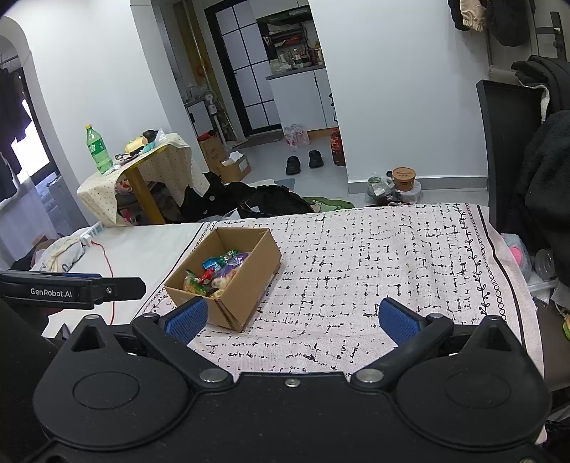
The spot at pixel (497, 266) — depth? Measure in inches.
The camera is 15.2 in from the spot at pixel (497, 266).
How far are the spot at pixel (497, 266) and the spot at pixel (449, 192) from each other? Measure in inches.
approx 48.7 in
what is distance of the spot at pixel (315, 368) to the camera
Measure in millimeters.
I'd say 337 mm.
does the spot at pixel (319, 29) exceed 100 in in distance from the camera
Nope
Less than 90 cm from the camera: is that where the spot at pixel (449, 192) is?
Nope
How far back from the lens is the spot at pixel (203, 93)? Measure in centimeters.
Around 288.8 cm.
